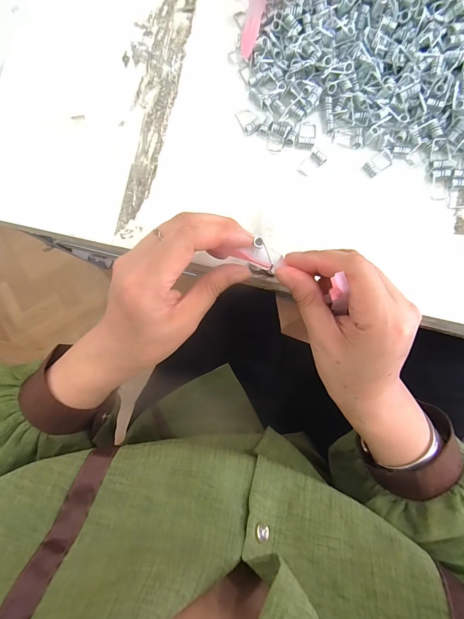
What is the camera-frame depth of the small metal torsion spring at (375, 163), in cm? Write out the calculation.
Edges: (364, 173), (392, 154)
True size across the view: about 2.7 cm
Size in the image = sqrt((392 - 364)^2 + (173 - 154)^2) = 34 px
Focal length: about 310 px
Distance from the camera = focal length * true size / size in the image = 310 * 2.7 / 34 = 24.6 cm
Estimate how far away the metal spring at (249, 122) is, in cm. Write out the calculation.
Edges: (241, 110), (254, 133)
True size across the view: about 2.2 cm
Size in the image = sqrt((254 - 241)^2 + (133 - 110)^2) = 26 px
Distance from the camera = focal length * true size / size in the image = 310 * 2.2 / 26 = 26.2 cm
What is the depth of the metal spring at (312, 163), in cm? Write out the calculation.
Edges: (321, 150), (302, 175)
True size across the view: about 2.5 cm
Size in the image = sqrt((321 - 302)^2 + (175 - 150)^2) = 31 px
Distance from the camera = focal length * true size / size in the image = 310 * 2.5 / 31 = 25.0 cm
